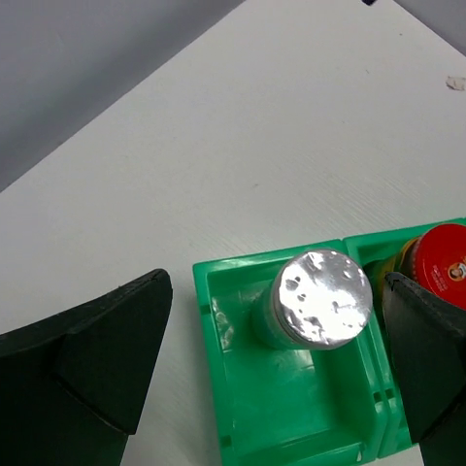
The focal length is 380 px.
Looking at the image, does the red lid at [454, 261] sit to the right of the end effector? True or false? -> true
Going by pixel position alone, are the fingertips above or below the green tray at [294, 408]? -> above
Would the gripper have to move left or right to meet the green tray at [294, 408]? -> right
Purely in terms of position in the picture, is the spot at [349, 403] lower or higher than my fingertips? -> lower
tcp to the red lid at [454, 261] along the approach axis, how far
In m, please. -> 0.068
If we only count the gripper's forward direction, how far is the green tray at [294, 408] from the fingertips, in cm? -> 1.4
